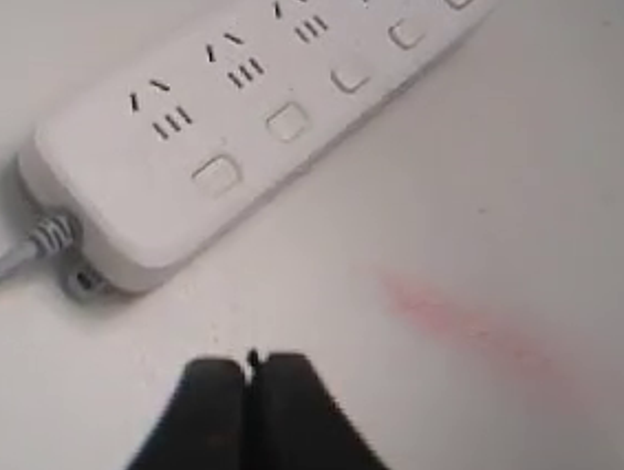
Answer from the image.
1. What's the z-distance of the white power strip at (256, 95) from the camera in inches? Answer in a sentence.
The distance between the lens and the white power strip at (256, 95) is 16.7 inches.
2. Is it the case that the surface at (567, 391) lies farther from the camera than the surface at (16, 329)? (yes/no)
yes
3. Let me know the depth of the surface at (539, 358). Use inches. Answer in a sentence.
From where the picture was taken, the surface at (539, 358) is about 18.6 inches away.
